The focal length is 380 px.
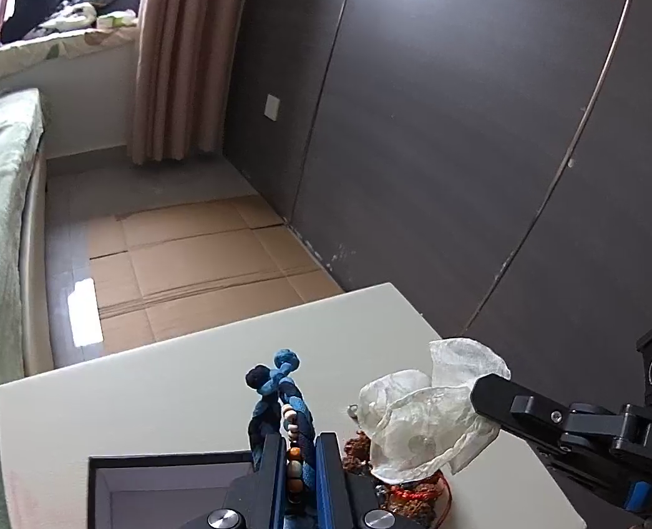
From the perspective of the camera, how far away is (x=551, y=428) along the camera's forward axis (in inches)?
4.99

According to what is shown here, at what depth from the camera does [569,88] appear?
20.38 inches

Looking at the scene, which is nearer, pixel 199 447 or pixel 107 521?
pixel 107 521

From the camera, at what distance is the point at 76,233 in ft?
3.60

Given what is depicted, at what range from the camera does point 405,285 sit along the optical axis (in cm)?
93.5

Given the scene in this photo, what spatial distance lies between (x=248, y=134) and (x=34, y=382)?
1.44 m

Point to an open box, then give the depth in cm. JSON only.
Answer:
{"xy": [170, 492], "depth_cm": 21.1}

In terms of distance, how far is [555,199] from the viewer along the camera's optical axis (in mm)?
588

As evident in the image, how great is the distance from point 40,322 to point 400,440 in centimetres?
71.8

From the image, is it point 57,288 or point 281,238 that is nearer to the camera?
point 57,288

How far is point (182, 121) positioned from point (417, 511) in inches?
62.35

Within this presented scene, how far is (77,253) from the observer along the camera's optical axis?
102.4cm

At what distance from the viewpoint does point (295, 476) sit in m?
0.10

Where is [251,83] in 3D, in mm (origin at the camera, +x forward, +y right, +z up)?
(1432, -284, 757)

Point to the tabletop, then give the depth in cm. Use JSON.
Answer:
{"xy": [145, 399], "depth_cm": 26.9}

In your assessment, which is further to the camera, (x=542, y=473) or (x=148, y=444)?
(x=542, y=473)

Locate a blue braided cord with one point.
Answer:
[279,405]

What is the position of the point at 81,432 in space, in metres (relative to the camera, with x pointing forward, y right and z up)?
(0.227, -0.186, -0.119)

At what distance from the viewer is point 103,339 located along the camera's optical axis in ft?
2.63

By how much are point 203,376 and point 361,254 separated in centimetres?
79.4
